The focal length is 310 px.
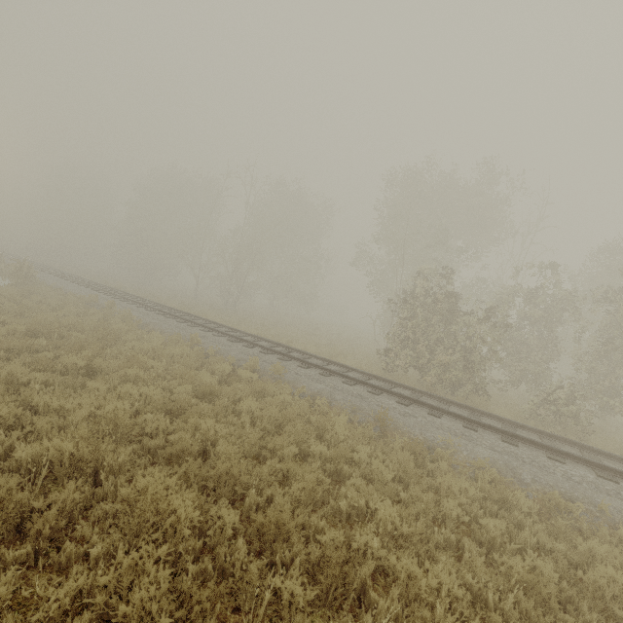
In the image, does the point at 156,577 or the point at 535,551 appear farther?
the point at 535,551

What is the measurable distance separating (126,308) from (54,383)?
11669 millimetres

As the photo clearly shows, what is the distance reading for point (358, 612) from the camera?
3.54 metres

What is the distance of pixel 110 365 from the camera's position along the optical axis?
9.06 metres

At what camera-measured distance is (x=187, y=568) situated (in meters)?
3.67

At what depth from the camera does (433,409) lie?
388 inches

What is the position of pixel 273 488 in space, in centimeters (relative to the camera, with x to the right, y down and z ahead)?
(-62, 286, 504)

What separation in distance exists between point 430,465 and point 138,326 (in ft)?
45.3

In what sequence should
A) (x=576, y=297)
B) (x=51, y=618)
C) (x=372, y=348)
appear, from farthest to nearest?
(x=372, y=348) → (x=576, y=297) → (x=51, y=618)

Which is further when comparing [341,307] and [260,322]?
[341,307]

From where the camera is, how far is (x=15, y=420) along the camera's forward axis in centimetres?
552

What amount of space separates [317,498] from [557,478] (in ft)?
20.1

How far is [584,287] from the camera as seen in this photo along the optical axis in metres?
21.9

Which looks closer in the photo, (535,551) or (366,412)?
(535,551)

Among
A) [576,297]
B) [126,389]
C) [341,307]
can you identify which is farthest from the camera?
[341,307]

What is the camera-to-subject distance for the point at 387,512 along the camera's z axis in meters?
4.60

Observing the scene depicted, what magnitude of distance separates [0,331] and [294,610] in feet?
36.7

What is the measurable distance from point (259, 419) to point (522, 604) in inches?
212

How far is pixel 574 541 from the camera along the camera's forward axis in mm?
5133

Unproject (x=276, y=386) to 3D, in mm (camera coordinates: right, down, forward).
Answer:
(-1122, 2450, 10117)

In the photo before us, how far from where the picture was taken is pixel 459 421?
30.9ft

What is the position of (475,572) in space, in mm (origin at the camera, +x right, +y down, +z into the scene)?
(2226, 3546, 4227)
